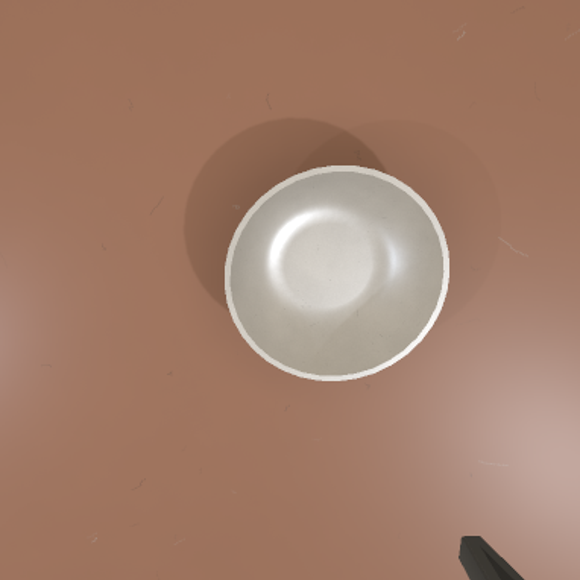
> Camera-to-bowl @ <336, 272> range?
Depth: 36.6 cm.
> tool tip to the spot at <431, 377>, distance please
About 28.2 cm straight-line.
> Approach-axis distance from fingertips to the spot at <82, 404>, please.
24.2 cm more.
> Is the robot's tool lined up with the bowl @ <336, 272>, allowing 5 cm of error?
No.
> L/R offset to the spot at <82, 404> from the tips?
For the spot at <82, 404>: 7.5 cm to the left.
